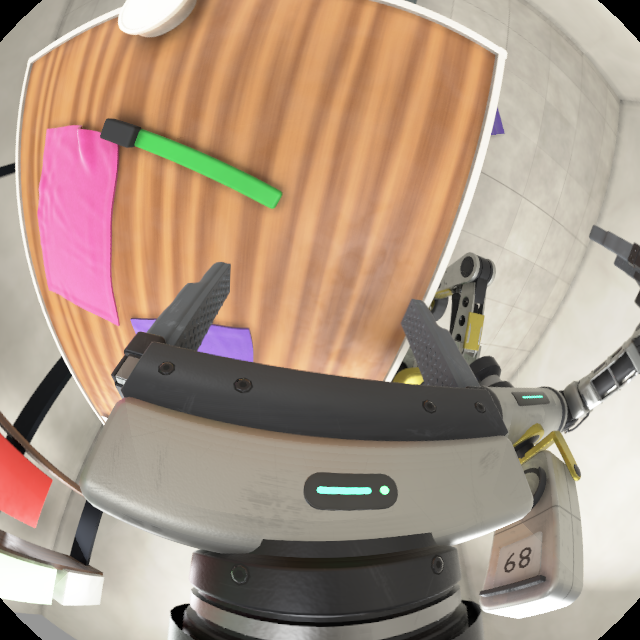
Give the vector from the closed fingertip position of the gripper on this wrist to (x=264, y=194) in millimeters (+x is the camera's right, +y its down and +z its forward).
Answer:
(-66, -131, 117)

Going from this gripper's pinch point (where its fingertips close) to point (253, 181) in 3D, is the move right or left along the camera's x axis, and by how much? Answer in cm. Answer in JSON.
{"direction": "left", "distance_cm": 7.8}

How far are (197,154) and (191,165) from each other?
0.01m

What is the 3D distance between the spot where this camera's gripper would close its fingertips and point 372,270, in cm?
20.8

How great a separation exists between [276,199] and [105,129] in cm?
26.8

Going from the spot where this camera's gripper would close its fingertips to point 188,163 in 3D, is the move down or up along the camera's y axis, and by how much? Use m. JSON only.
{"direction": "up", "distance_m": 0.173}

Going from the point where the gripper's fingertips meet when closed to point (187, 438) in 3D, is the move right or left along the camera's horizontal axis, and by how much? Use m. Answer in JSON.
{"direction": "left", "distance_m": 0.028}

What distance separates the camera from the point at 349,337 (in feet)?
1.33

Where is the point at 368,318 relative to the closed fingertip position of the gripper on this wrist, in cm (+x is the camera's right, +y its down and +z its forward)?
(7.3, 1.3, 23.3)

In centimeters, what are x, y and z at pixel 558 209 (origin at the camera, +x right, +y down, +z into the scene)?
(133.1, -61.7, 88.3)

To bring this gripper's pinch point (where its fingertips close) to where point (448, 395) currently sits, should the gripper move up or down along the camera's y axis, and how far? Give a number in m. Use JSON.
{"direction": "down", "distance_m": 0.039}

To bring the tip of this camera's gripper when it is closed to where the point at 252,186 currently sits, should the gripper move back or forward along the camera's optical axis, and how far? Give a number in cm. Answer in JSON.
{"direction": "forward", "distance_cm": 11.1}

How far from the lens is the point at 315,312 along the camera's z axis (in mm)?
377

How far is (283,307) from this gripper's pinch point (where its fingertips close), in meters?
0.23

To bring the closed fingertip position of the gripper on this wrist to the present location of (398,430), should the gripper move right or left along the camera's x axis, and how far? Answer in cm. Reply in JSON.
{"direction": "right", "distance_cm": 1.8}

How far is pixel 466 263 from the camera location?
0.71 m

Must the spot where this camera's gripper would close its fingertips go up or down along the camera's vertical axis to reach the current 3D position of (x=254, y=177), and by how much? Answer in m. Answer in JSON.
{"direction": "up", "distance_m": 0.151}

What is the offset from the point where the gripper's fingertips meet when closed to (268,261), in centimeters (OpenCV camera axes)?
(-7.0, -6.3, 17.8)

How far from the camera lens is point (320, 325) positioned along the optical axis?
39.1 centimetres
